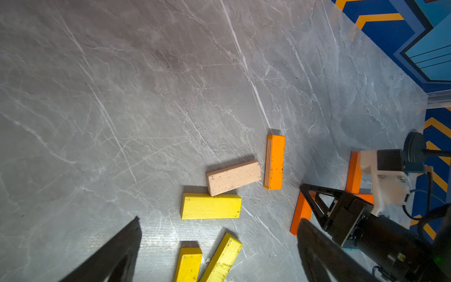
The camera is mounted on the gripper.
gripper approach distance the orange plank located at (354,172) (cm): 22.9
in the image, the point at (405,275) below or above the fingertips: below
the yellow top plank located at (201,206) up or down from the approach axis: down
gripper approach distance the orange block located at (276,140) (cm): 17.6
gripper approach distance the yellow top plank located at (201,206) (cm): 9.4
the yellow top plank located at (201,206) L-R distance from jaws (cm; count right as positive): -2.7
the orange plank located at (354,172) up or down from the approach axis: down
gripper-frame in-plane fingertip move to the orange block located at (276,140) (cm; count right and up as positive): [+9.5, -3.6]
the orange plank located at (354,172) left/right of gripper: right
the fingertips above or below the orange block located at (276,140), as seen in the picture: below
